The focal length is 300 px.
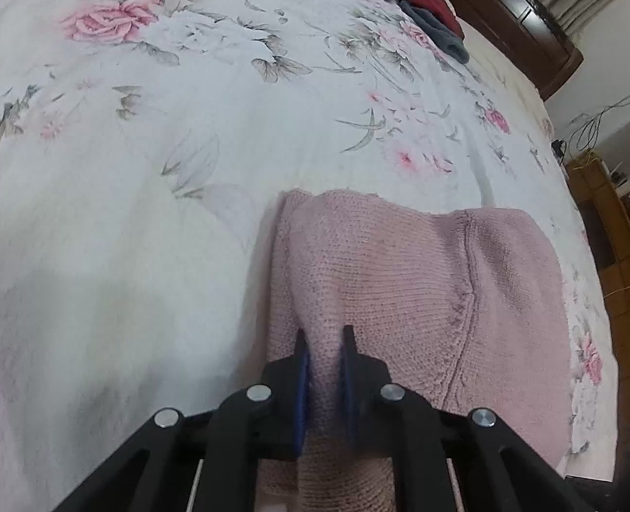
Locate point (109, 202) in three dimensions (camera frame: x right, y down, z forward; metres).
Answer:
(-0.090, -0.024, 0.106)

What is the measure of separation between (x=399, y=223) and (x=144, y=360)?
134 millimetres

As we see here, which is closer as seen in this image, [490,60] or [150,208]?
[150,208]

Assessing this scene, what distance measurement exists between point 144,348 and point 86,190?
0.073 metres

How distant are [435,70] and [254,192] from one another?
0.509 meters

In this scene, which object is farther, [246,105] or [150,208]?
[246,105]

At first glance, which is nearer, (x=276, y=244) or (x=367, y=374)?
(x=367, y=374)

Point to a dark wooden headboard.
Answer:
(517, 9)

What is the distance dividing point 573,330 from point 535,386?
1.257 ft

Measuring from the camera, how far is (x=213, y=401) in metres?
0.102

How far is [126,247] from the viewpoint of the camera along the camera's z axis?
0.106 meters

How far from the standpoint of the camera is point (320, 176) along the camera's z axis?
0.190m

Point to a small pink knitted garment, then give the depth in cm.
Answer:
(419, 296), 12.6 cm

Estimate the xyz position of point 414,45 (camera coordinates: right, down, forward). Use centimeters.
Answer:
(19.0, -41.7, 45.7)

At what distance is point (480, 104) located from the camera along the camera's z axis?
0.515m

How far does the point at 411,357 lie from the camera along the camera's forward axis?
11.0 cm

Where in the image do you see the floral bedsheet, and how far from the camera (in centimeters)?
(127,188), 11.3 centimeters

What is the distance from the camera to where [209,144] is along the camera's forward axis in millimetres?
149

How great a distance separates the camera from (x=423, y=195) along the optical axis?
254 mm

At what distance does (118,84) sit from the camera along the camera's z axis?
125 mm
